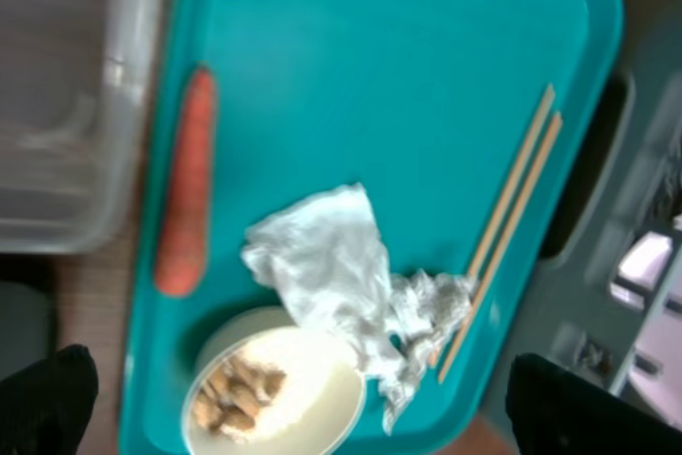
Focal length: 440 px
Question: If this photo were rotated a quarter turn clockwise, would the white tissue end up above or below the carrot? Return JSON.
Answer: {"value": "below"}

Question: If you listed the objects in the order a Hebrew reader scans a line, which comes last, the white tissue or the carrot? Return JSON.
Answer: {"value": "the carrot"}

